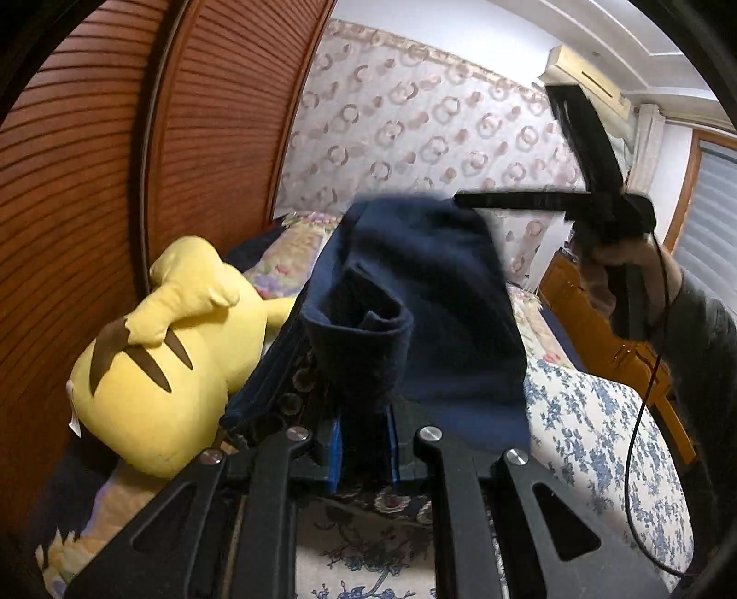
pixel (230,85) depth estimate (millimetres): 475
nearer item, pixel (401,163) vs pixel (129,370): pixel (129,370)
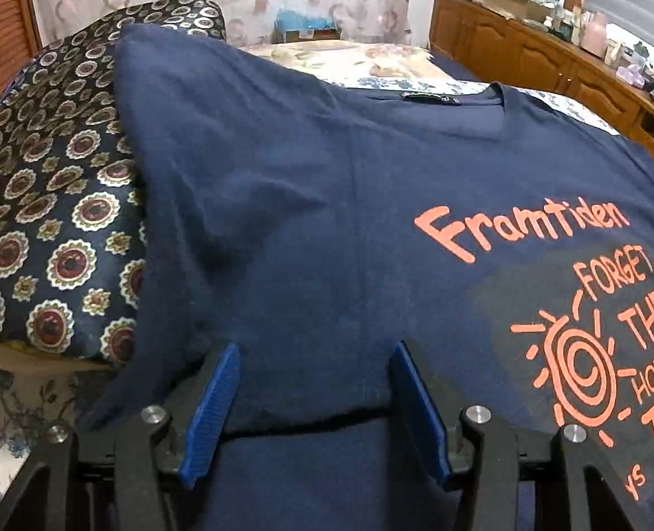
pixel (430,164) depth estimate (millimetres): 205
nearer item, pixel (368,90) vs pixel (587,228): pixel (587,228)
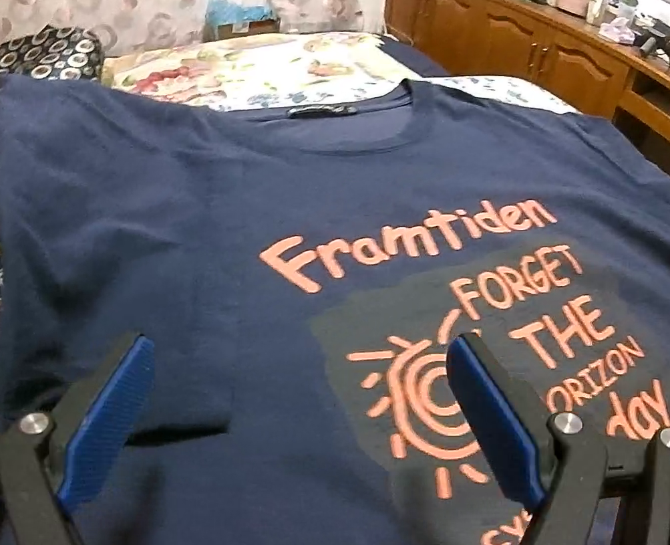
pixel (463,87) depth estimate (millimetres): 409
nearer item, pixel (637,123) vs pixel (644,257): pixel (644,257)
